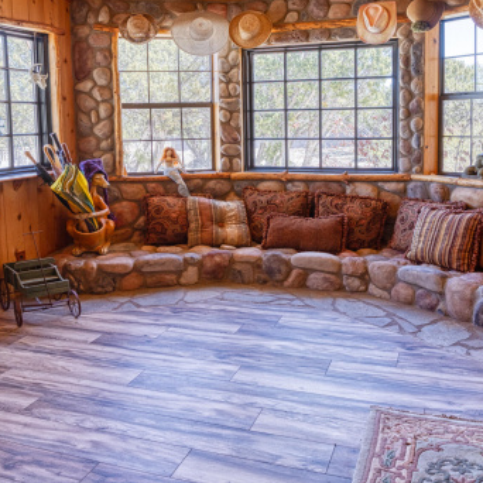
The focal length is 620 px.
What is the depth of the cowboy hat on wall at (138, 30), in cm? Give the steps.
Edge pixels: (119, 28), (157, 28)
Real span ≈ 32.0 cm
Span in the image = 157 − 119 = 38 px
Distance from the camera = focal length × real span / span in the image = 620 × 32.0 / 38 = 522.1 cm
